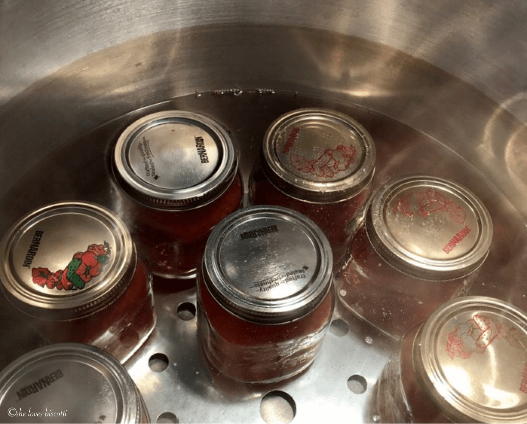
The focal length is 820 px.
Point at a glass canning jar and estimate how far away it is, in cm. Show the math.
Position in the image: (264, 295)
Edge pixels: (253, 381), (275, 206)
Apparent size = √((275 − 253)² + (381 − 206)²) = 176 px
Actual size ≈ 10.2 cm
Distance = focal length × actual size / apparent size = 820 × 10.2 / 176 = 47.5 cm
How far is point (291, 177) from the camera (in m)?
0.522
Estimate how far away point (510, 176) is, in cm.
61.3
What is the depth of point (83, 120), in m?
0.609
